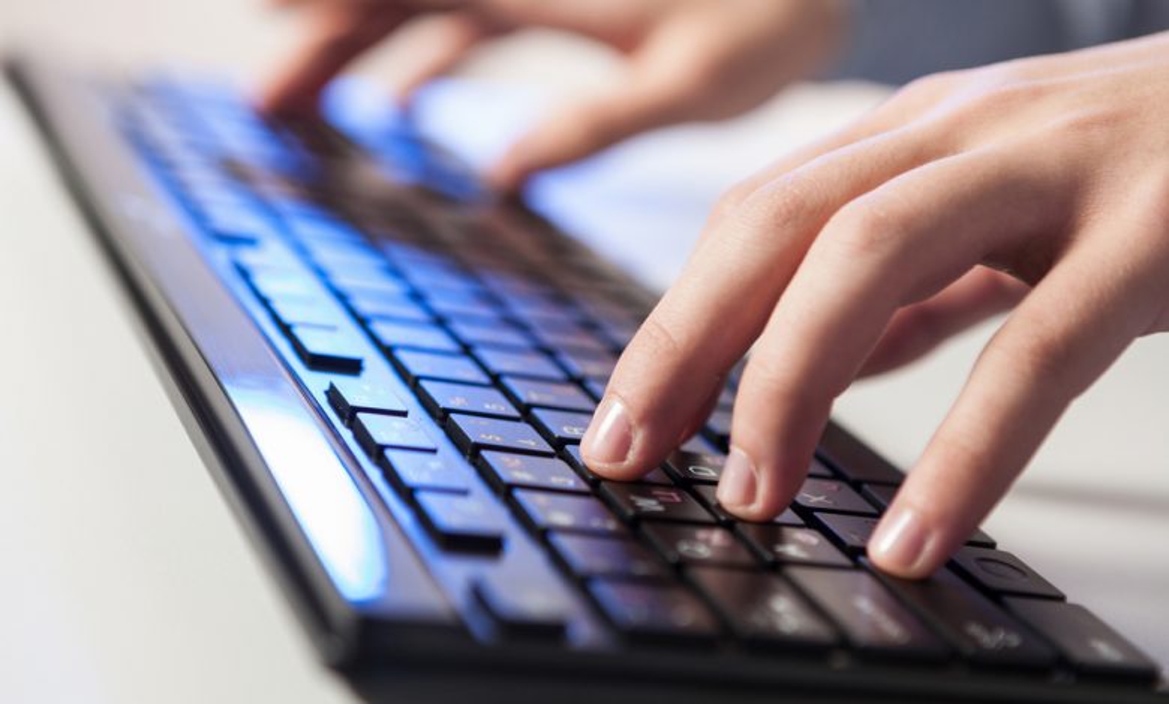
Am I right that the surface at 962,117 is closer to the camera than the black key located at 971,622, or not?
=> No
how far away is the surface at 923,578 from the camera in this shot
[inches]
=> 12.6 in
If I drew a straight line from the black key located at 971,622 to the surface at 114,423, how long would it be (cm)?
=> 15.4 cm
